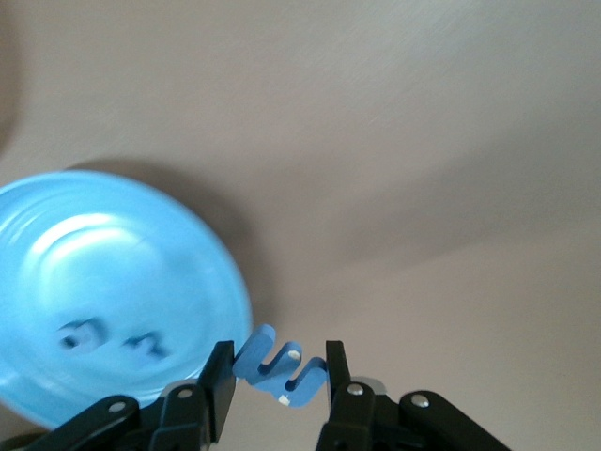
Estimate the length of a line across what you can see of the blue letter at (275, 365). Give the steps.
Physical size ≈ 3.5 cm
Edge pixels: (243, 345), (316, 391)
Size in the image = √((316 - 243)² + (391 - 345)²) = 86 px
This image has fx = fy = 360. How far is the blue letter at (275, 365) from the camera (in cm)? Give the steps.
Distance from the camera = focal length · physical size / size in the image = 360 · 3.5 / 86 = 14.7 cm
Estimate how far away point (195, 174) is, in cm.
23.3
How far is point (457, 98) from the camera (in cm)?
21.9
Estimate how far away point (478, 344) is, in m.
0.27
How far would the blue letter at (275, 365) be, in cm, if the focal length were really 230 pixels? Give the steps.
Distance from the camera = focal length · physical size / size in the image = 230 · 3.5 / 86 = 9.4 cm
